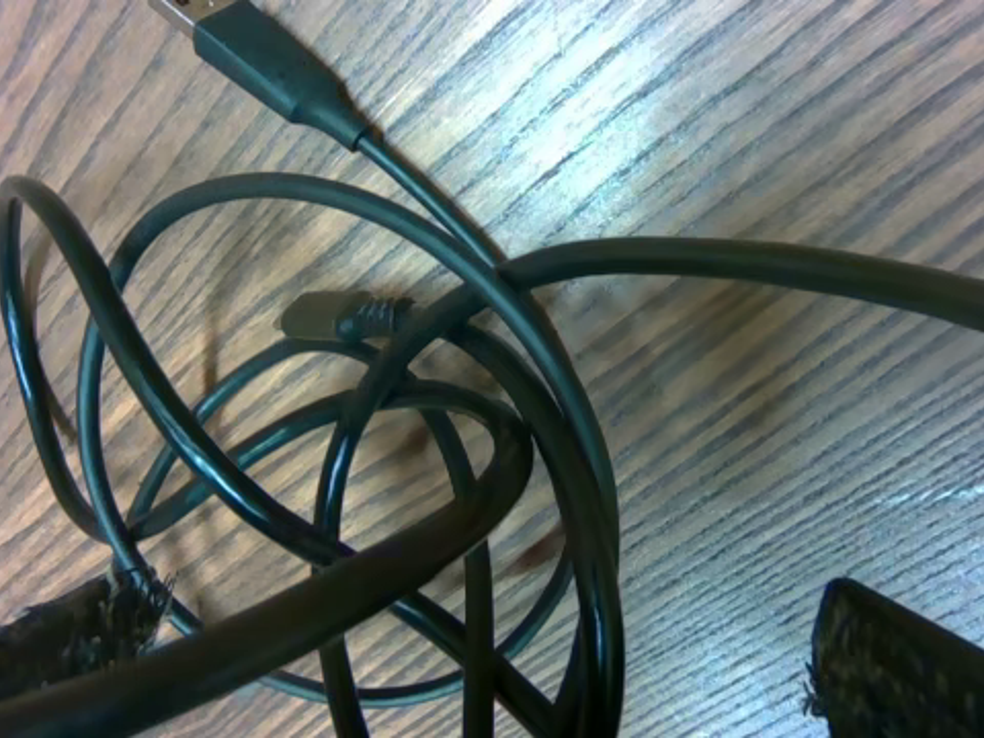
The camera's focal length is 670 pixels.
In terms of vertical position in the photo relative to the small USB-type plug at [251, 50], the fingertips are further down.
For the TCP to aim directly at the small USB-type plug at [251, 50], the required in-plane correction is 2.0 inches left and 2.9 inches up.
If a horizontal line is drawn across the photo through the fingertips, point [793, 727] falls below it.
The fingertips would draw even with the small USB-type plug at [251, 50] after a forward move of 3.0 inches.
